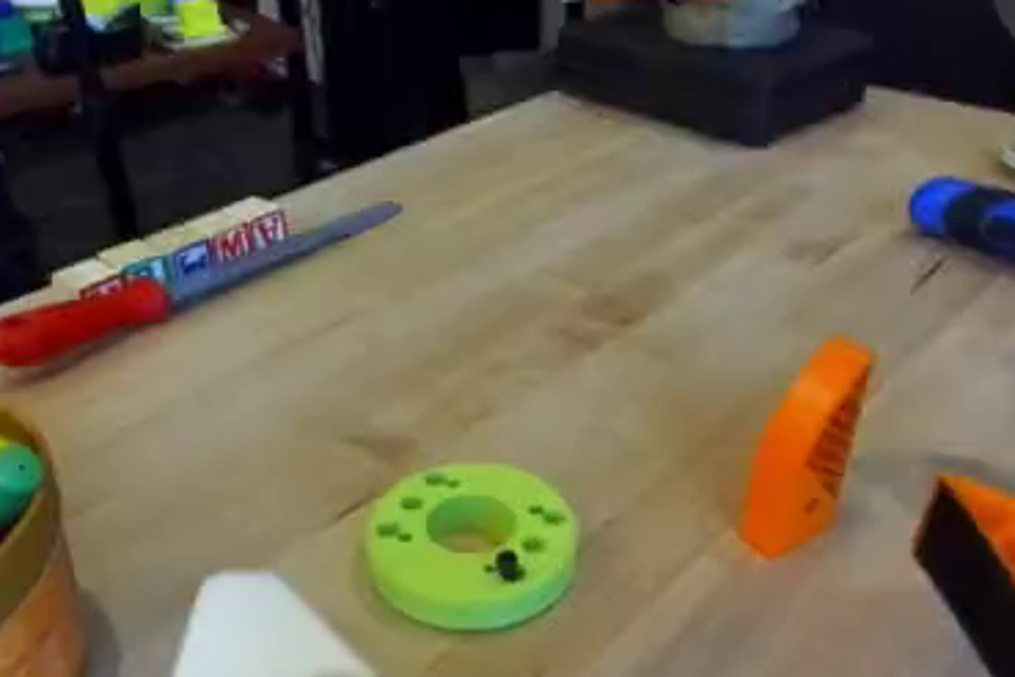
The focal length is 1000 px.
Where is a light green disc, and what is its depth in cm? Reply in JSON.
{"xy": [474, 529], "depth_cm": 43.4}
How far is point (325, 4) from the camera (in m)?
2.387
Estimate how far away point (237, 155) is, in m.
3.083
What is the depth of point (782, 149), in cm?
80.6
